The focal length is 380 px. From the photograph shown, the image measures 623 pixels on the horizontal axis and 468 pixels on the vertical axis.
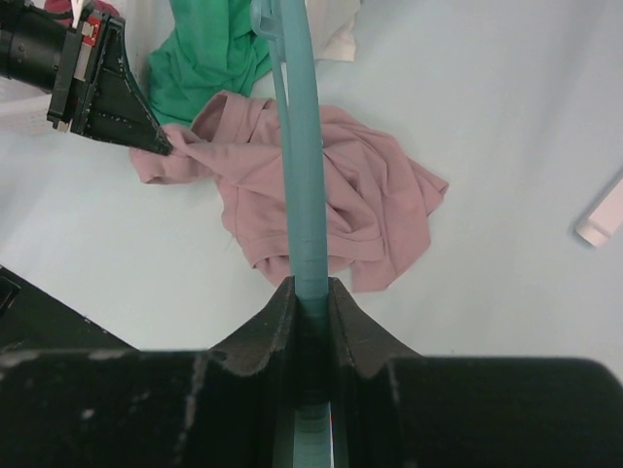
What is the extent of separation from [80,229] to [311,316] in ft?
1.593

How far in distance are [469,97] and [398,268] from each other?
249mm

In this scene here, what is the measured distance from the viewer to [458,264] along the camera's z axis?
434mm

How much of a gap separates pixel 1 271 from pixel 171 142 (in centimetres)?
31.4

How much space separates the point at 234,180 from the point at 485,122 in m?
0.322

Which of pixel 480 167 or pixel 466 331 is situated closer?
pixel 466 331

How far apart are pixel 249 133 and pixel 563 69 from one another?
0.413 metres

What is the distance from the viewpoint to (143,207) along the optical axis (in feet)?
1.621

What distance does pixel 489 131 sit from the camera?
474 millimetres

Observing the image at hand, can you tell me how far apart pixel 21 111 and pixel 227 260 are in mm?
288

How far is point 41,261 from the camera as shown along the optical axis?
0.487 m

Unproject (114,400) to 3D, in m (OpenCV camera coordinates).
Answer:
(-0.017, 0.014, 0.032)

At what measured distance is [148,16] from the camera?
1.685 feet

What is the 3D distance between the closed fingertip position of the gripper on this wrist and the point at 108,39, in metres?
0.286

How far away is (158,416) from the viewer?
31mm

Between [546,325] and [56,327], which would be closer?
[546,325]

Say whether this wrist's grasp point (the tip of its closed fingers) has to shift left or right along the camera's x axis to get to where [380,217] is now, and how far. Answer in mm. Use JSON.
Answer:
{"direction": "right", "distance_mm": 73}

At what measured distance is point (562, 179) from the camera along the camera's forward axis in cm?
44.8

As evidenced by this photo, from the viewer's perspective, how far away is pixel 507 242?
43.5 cm

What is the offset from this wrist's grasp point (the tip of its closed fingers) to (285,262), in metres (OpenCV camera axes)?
(-0.033, 0.012, 0.279)

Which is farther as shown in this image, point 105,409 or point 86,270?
point 86,270

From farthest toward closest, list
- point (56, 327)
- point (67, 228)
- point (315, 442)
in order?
point (67, 228)
point (56, 327)
point (315, 442)

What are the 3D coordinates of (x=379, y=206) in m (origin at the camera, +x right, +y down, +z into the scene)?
(0.070, -0.034, 0.424)

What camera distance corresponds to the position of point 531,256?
428mm

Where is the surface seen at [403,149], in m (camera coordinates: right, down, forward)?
(0.110, -0.109, 0.480)

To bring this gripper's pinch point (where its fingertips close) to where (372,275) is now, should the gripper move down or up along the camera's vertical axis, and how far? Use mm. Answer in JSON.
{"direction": "down", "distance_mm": 26}

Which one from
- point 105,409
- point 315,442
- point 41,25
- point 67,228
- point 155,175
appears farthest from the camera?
point 67,228
